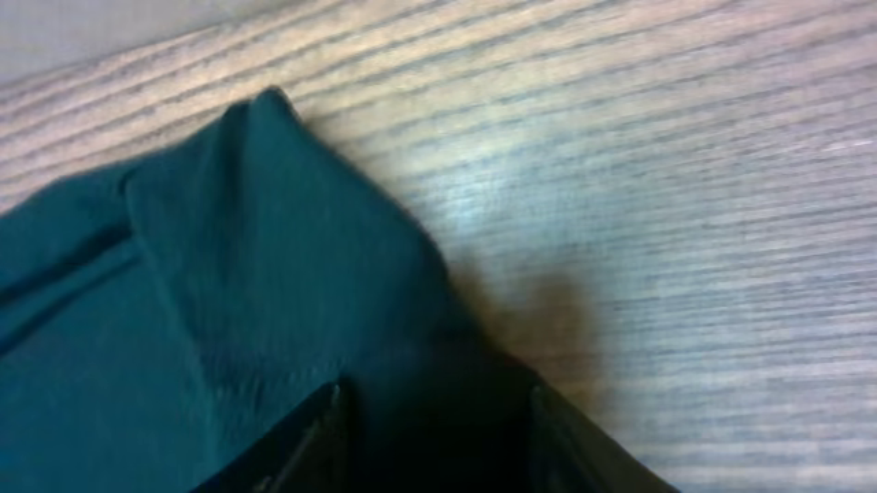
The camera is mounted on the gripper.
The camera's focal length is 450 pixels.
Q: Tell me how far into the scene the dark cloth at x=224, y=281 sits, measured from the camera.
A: approx. 121 millimetres
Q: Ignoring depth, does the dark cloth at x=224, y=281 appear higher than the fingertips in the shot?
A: yes
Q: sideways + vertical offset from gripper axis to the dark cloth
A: left by 57 millimetres / up by 12 millimetres
